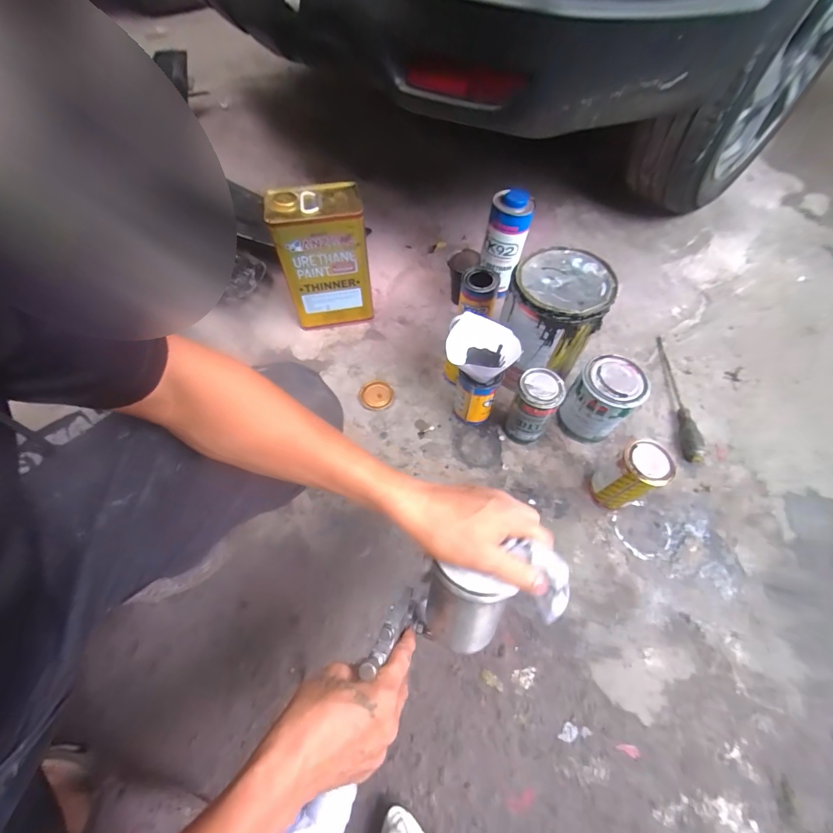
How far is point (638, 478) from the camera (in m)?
0.567
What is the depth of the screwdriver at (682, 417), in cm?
74.6
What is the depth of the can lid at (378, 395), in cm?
75.2
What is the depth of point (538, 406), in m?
0.627
